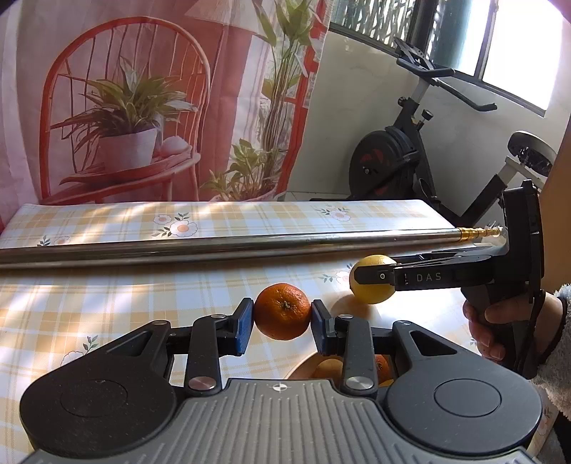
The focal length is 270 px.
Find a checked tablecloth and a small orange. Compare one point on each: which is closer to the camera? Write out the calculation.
Checked tablecloth: pixel (107, 303), depth ≈ 22.3 cm
Small orange: pixel (283, 307), depth ≈ 13.3 cm
Compare the depths: 13.3 < 22.3
Closer to the camera: small orange
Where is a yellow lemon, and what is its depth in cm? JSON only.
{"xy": [371, 296], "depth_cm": 27.0}
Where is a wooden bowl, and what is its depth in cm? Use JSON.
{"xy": [303, 369], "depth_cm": 19.4}
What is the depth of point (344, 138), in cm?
143.1
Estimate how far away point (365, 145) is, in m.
1.32
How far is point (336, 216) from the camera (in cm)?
45.8
